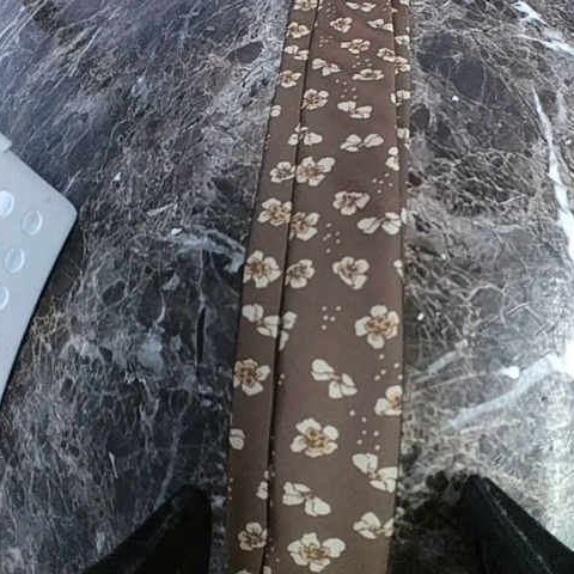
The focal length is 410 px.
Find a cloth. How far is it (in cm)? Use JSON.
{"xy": [319, 346], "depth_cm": 11.0}
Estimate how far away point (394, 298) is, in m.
0.108
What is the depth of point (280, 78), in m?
0.148
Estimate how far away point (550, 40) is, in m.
0.140
